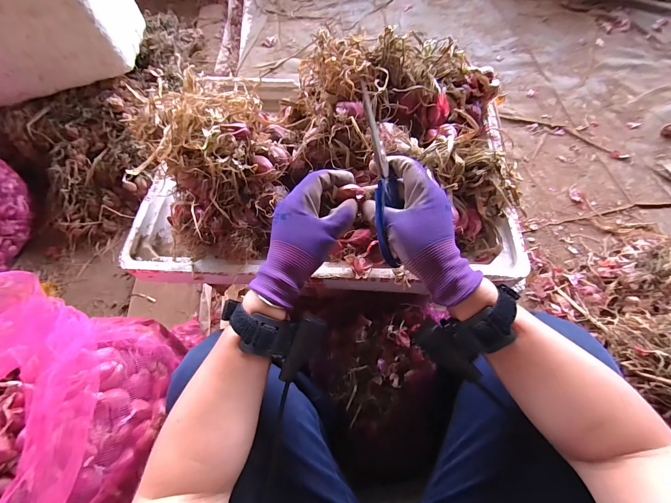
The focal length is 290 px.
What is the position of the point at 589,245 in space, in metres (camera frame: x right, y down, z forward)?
(0.683, -0.017, 0.791)

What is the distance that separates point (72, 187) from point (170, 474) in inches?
41.35

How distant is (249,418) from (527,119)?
3.742 ft

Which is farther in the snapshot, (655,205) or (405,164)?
(655,205)

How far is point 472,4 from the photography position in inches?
48.08

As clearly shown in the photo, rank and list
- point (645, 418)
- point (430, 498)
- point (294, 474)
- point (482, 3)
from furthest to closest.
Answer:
point (482, 3) > point (430, 498) > point (294, 474) > point (645, 418)

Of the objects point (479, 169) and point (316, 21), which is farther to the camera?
point (316, 21)

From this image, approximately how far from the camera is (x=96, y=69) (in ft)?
3.09

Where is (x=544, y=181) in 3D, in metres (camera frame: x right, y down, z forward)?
(0.629, -0.211, 0.888)

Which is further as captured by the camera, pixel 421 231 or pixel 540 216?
pixel 540 216

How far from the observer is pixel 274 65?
115.0cm

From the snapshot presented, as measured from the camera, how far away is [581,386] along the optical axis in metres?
0.24

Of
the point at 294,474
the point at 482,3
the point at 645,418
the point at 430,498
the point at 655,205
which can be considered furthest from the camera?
the point at 482,3

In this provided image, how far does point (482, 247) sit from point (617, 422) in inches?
9.55

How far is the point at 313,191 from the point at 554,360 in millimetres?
264

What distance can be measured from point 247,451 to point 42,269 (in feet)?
3.44

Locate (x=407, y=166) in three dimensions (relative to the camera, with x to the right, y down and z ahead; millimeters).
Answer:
(72, -86, 297)

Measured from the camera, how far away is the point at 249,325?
0.27 m

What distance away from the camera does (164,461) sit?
0.24m

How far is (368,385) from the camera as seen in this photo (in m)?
0.50

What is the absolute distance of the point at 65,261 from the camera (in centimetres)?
92.5

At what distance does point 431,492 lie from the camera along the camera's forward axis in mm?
393

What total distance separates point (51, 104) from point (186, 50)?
51.6 cm
